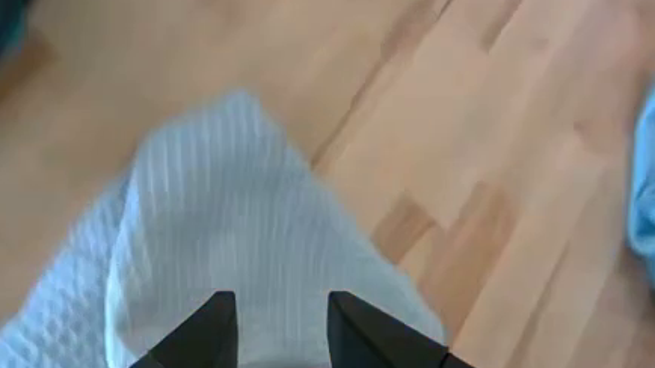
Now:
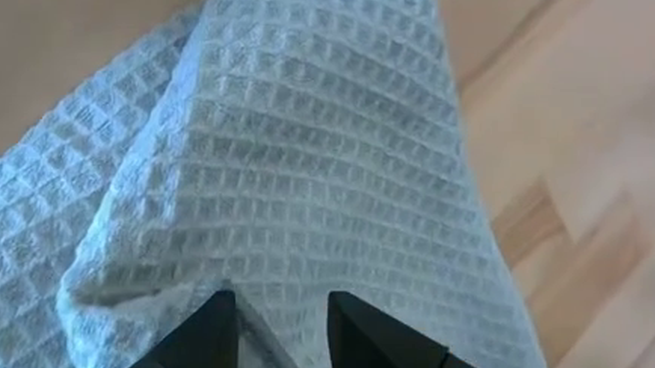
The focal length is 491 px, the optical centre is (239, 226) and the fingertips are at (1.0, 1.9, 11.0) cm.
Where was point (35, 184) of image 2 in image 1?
[65, 283]
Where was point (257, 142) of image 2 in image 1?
[182, 224]
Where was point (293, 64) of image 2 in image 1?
[189, 178]
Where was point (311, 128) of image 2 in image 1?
[213, 209]
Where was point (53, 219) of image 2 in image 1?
[78, 298]
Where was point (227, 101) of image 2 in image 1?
[159, 206]
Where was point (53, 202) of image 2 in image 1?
[76, 290]
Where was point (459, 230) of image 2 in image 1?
[340, 244]
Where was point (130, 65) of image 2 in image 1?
[102, 204]
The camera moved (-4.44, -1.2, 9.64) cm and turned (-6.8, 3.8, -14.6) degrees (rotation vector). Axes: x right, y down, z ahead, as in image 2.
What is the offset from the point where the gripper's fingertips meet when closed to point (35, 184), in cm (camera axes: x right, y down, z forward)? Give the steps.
Same point in image 1: (65, 283)
Lens distortion: small
With the camera's turn undone = (65, 283) rotated by (6.8, -3.8, 14.6) degrees = (26, 175)
Shift in x = 26 − 35 = -9 px, too small to triangulate
Depth ≈ 11.8 cm
Right of the camera = (x − centre x) × depth / focal length = (35 − 239) × 11.8 / 491 = -4.9 cm
Down from the camera = (y − centre y) × depth / focal length = (184 − 226) × 11.8 / 491 = -1.0 cm
Offset = (right, down, depth) − fingertips = (-4.9, -1.0, 11.8) − (1.0, 1.9, 11.0) = (-5.9, -2.9, 0.8) cm
Would closing now pinch that exact spot? no
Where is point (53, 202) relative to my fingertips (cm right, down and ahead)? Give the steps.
Same point in image 1: (76, 290)
Lens distortion: small, but the shift is too small to rely on once the turn is undone
Depth ≈ 11.7 cm
Right of the camera = (x − centre x) × depth / focal length = (53 − 239) × 11.7 / 491 = -4.4 cm
Down from the camera = (y − centre y) × depth / focal length = (202 − 226) × 11.7 / 491 = -0.6 cm
Offset = (right, down, depth) − fingertips = (-4.4, -0.6, 11.7) − (1.0, 1.9, 11.0) = (-5.4, -2.5, 0.7) cm
Would closing now pinch that exact spot? no
